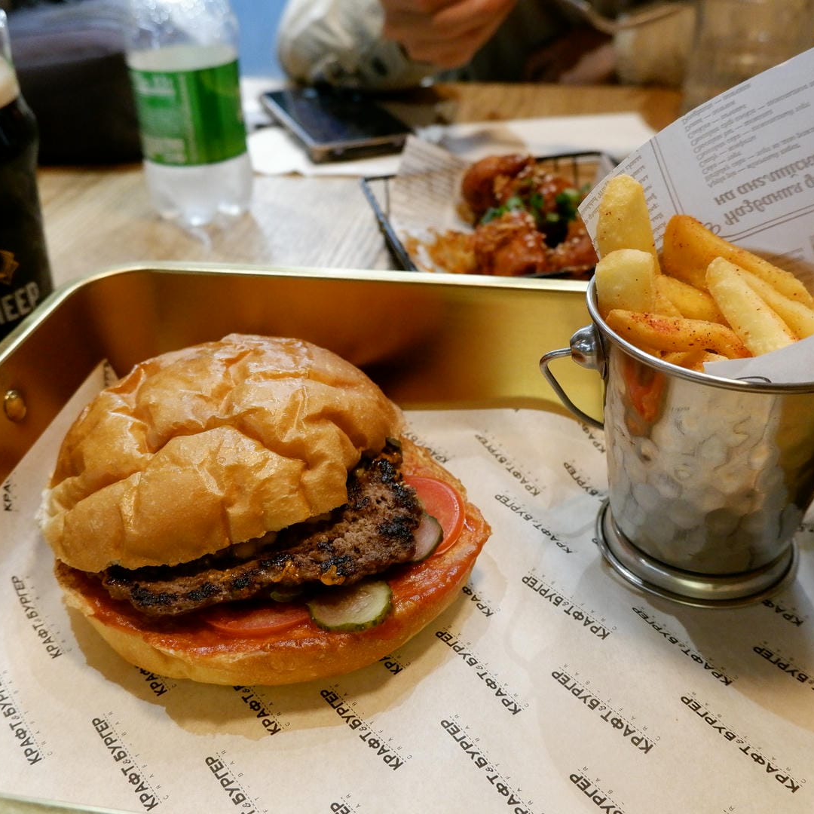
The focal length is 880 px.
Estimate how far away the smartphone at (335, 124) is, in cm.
68.6
